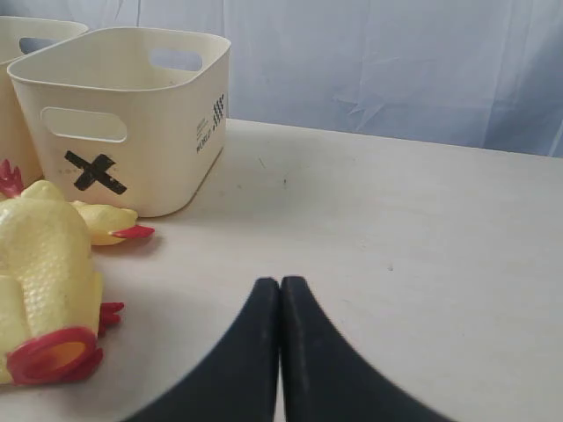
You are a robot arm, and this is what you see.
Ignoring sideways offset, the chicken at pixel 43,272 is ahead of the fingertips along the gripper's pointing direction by fourteen centimetres.
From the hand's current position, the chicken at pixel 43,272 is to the left.
